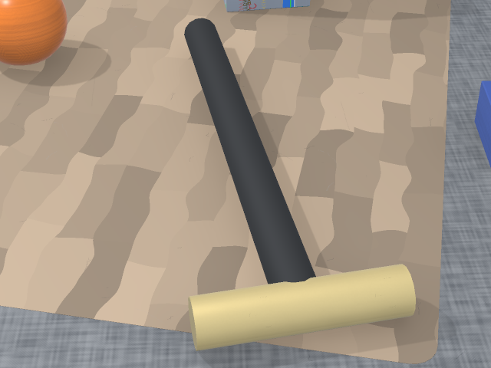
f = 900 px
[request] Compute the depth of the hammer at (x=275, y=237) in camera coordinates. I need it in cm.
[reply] 47.2 cm
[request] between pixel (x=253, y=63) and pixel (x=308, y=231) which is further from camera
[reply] pixel (x=253, y=63)
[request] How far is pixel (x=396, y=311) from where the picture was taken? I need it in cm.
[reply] 44.5 cm
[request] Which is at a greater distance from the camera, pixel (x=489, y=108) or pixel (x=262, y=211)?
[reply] pixel (x=489, y=108)
